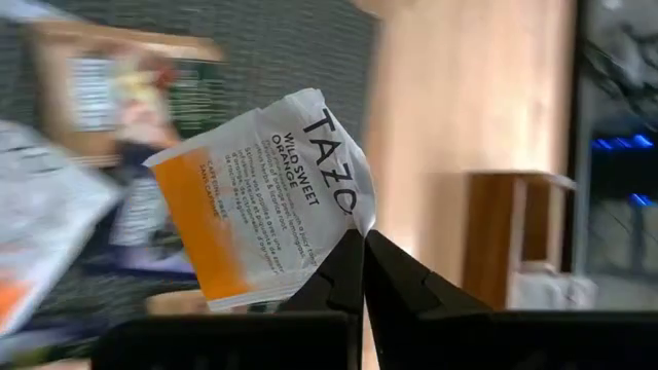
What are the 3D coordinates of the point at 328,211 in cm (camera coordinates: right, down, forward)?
(-0.2, 0.8, 11.0)

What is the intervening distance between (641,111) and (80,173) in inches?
134.34

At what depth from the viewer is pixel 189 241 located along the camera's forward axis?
12.4cm

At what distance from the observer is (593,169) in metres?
2.246

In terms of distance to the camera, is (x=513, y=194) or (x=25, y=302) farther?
(x=513, y=194)

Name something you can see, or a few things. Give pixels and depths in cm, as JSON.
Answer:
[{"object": "orange-and-white tea sachet", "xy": [262, 200], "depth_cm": 11.5}]

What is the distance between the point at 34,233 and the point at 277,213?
0.112 metres

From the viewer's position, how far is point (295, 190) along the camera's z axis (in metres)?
0.112

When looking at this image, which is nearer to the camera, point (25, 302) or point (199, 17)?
point (25, 302)

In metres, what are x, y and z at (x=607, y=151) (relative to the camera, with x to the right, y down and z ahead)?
(1.817, -0.226, 2.207)

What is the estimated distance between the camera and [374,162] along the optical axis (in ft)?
0.836

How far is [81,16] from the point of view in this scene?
0.149 m

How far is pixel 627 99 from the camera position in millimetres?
2584

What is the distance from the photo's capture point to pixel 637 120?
7.511ft

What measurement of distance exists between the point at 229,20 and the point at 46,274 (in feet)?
0.510

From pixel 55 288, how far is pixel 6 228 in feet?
0.104

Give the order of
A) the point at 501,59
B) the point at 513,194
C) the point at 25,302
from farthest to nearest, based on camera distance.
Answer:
the point at 501,59
the point at 513,194
the point at 25,302

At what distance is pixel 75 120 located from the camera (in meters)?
0.149
